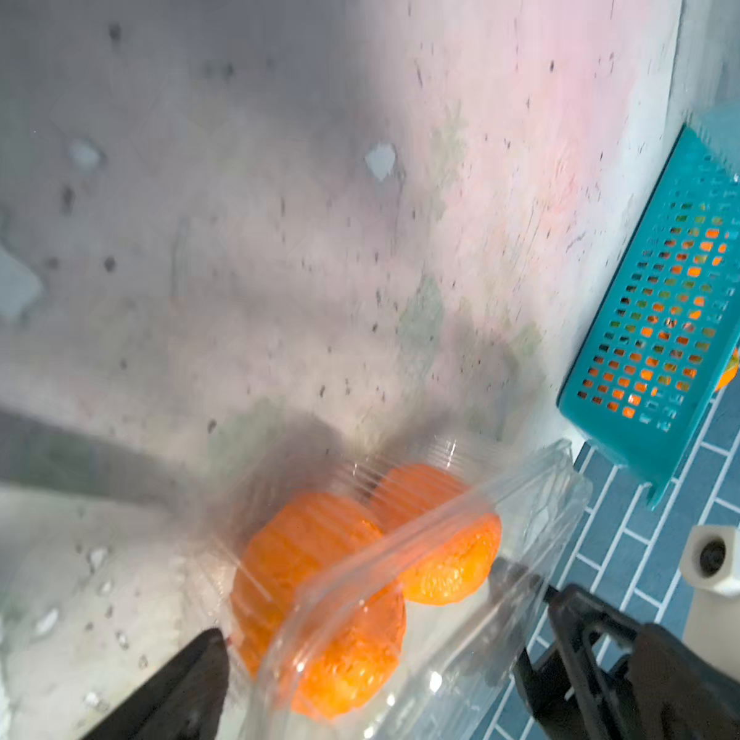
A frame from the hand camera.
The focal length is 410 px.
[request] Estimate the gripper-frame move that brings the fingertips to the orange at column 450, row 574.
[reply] Right 0.7 cm; down 4.7 cm; forward 5.4 cm
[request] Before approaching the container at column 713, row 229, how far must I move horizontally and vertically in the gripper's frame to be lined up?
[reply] Right 22.4 cm; up 4.8 cm
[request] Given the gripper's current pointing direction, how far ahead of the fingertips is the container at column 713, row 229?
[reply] 28.6 cm
